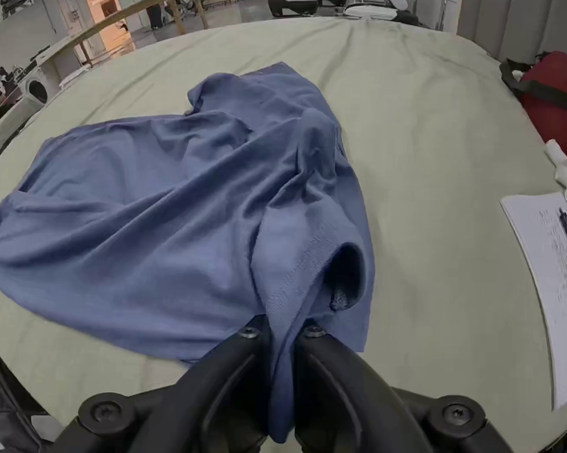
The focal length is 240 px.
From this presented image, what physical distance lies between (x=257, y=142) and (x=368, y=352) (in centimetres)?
17.3

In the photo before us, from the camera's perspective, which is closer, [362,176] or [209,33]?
[362,176]

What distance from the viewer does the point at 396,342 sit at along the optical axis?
5.09 inches

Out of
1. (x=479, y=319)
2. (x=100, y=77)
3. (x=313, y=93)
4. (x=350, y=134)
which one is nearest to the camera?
(x=479, y=319)

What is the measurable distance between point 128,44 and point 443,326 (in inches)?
277.60

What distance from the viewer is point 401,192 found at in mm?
188

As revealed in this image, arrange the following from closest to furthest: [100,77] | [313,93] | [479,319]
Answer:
[479,319], [313,93], [100,77]

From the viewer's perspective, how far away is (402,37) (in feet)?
1.501

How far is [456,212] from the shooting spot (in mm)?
172

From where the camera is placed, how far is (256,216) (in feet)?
0.522

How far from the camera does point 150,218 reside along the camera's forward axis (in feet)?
0.537

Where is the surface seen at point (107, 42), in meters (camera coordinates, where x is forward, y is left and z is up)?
(4.014, 4.910, 5.062)

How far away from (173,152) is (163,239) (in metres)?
0.109

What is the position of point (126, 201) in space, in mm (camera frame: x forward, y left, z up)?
(187, 144, 22)

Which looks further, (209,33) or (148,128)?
(209,33)

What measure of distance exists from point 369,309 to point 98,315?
19.8 centimetres

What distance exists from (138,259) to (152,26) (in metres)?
7.070

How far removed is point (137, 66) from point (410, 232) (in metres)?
0.833

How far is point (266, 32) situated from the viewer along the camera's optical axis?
535mm

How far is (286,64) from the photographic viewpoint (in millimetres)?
328

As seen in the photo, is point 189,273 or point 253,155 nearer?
point 189,273

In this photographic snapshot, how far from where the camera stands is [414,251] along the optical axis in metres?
0.160

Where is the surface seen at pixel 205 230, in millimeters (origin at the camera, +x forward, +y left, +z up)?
(161, 55, -3)
